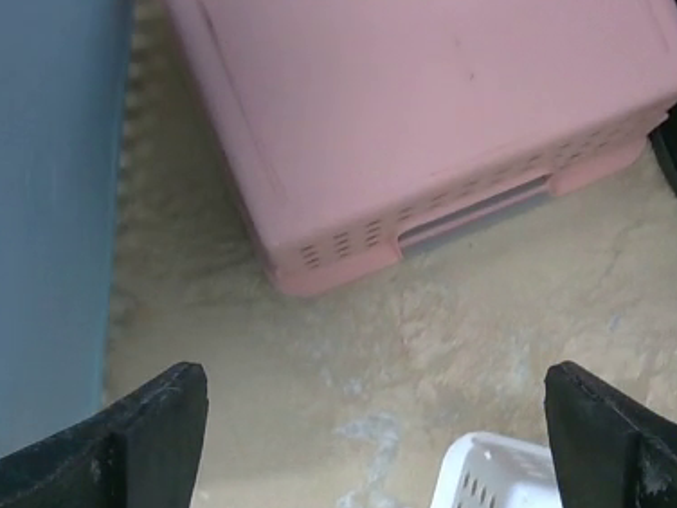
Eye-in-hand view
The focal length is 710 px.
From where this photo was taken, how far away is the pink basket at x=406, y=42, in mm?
approximately 281 millimeters
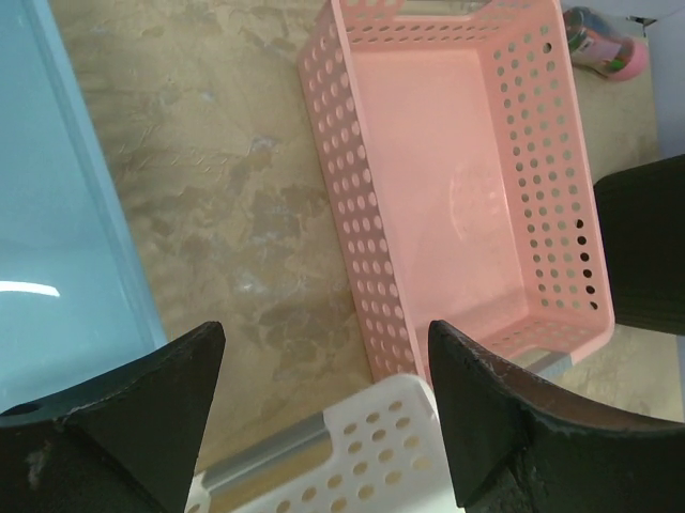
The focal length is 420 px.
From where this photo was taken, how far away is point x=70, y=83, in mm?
approximately 175 millimeters
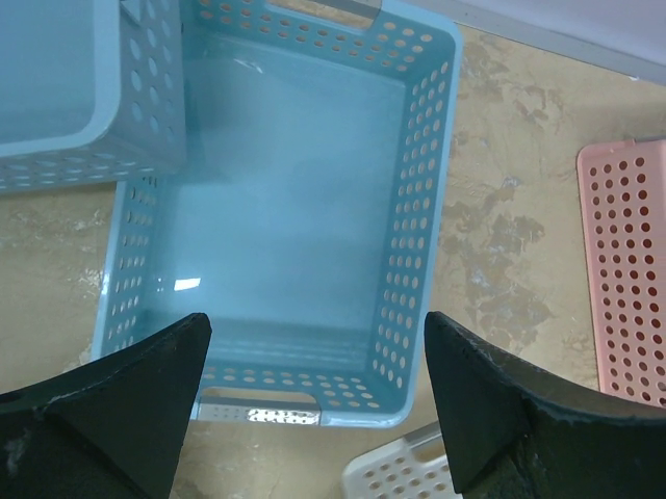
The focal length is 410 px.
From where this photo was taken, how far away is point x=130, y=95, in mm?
approximately 174 millimeters
